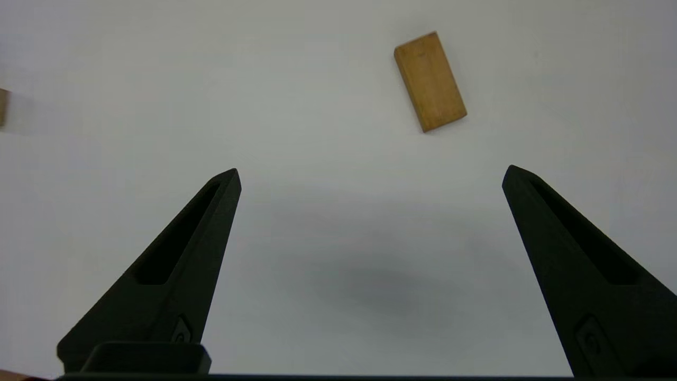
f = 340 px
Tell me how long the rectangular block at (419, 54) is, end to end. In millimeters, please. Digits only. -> 64
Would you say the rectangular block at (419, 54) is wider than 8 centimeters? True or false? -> false
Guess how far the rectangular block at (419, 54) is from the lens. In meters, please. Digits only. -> 0.243
